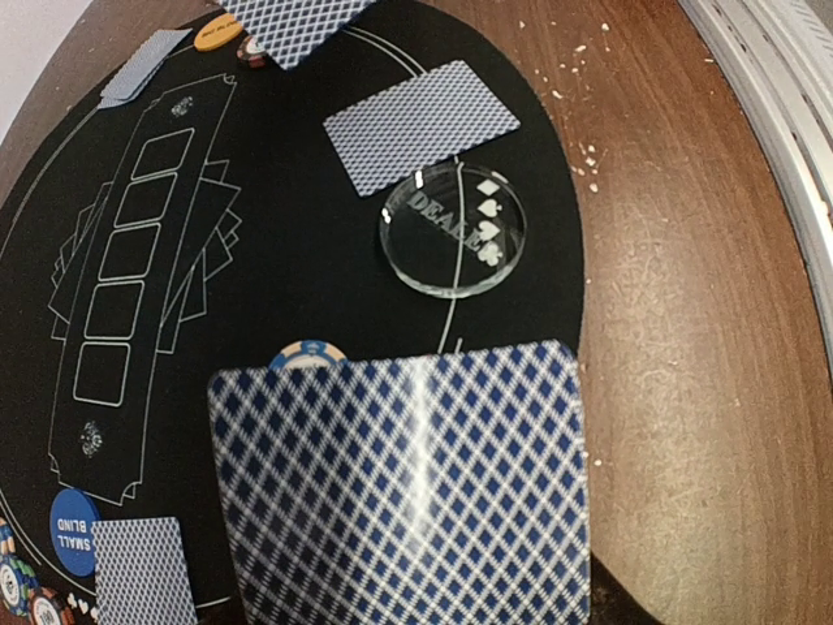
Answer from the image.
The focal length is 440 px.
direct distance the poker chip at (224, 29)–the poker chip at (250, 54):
2.9 inches
